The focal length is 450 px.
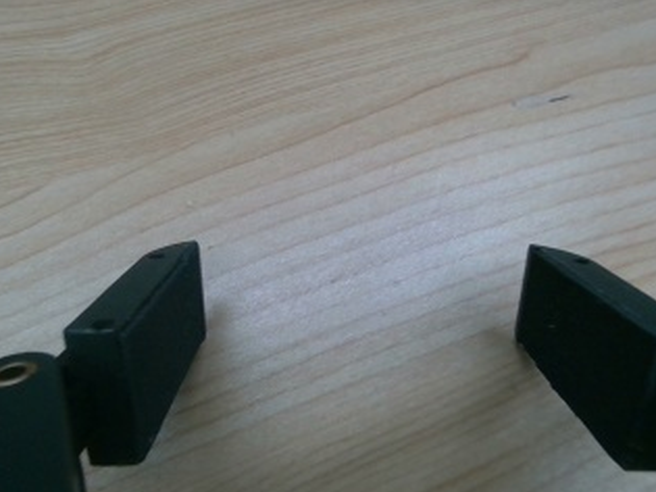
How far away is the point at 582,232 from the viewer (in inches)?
4.90

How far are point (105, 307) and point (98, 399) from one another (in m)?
0.013

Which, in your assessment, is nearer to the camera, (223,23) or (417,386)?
(417,386)

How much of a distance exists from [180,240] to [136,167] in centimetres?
2.8

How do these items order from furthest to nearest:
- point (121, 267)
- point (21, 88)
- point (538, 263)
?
point (21, 88) → point (121, 267) → point (538, 263)

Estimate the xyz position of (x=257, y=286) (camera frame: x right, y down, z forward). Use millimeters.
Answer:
(-18, 10, 114)

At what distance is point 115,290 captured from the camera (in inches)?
2.80

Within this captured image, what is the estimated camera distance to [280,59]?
15.1cm

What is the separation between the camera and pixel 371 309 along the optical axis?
0.113 metres

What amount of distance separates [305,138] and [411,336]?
66mm

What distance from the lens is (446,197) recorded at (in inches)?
5.05

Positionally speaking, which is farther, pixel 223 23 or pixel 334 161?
pixel 223 23

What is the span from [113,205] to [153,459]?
2.63 inches

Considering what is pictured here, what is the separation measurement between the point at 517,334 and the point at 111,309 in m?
0.090

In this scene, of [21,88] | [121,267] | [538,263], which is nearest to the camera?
[538,263]

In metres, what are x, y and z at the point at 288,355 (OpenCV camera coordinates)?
(-0.009, 0.026, 0.107)

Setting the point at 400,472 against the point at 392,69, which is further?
the point at 392,69

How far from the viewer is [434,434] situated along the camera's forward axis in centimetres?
10.0

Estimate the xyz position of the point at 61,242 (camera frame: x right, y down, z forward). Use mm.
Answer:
(-70, -1, 117)

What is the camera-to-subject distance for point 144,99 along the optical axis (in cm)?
14.0

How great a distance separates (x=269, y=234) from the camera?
4.76 inches

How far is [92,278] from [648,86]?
0.180 m

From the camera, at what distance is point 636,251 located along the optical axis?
122 mm
